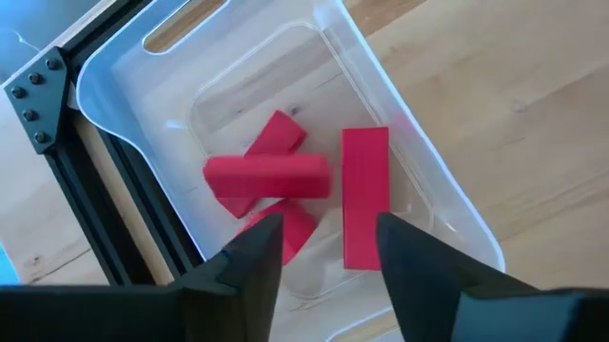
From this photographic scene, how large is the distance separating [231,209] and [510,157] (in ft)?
0.610

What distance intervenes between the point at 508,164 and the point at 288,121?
0.141 metres

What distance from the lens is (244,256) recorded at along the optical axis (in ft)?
0.232

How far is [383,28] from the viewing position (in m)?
0.201

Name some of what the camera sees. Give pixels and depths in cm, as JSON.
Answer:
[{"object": "red blocks", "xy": [285, 185], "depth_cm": 17.3}]

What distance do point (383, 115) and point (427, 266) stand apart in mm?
148

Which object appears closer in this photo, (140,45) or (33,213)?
(140,45)

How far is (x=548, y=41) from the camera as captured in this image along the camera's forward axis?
182mm

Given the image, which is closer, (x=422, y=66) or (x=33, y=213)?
(x=422, y=66)

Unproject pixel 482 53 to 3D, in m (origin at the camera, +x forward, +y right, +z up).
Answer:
(0.190, 0.110, 0.075)

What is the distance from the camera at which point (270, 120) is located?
7.98 inches

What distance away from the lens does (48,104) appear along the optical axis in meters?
0.233

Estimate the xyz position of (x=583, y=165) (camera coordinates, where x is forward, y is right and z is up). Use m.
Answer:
(0.183, 0.166, 0.005)

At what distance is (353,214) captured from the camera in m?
0.195

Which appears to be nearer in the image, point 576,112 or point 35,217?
point 576,112

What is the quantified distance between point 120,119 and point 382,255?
0.176 metres

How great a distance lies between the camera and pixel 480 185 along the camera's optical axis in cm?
19.6

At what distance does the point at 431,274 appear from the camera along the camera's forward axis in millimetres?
71
